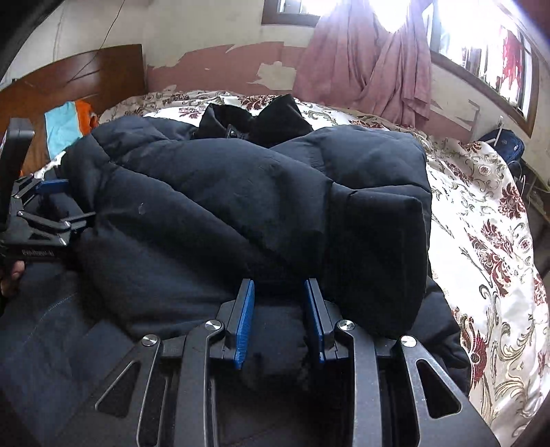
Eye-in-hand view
Farther one, the spot at pixel (230, 229) or the spot at pixel (329, 119)?
spot at pixel (329, 119)
Where in the image do you see the jacket, and how far from the camera (in metres)?
(241, 193), 0.120 meters
Let me know the depth of the black garment at (262, 120). In metres, please.
0.293
Depth of the spot at pixel (208, 184) from the viewer (metres)?
0.124
